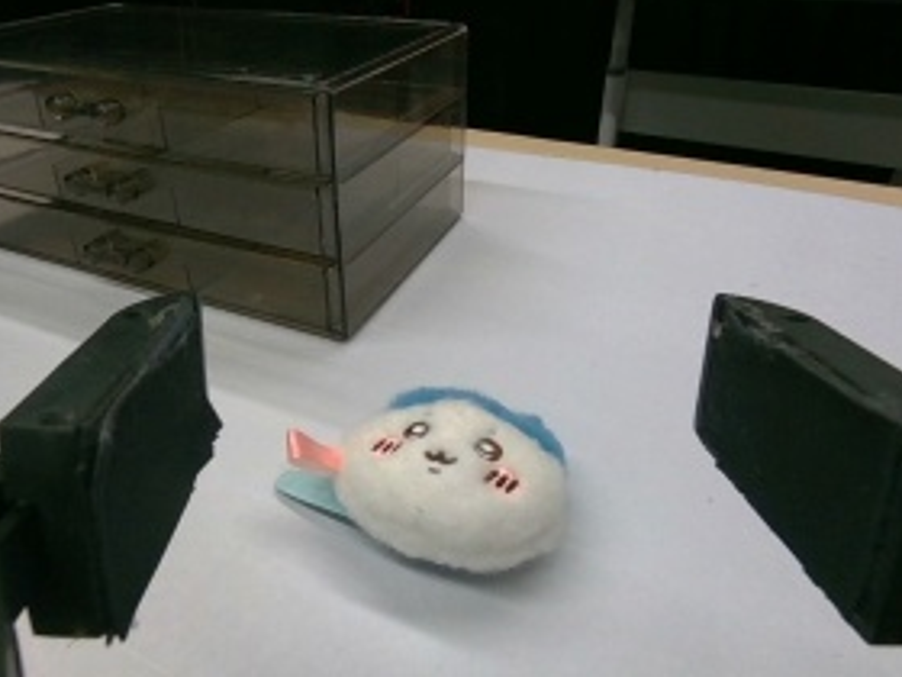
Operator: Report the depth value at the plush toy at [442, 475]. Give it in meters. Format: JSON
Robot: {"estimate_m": 0.181}
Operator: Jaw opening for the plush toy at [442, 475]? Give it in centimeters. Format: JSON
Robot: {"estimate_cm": 4.8}
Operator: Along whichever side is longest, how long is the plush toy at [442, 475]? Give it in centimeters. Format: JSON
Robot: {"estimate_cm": 7.7}
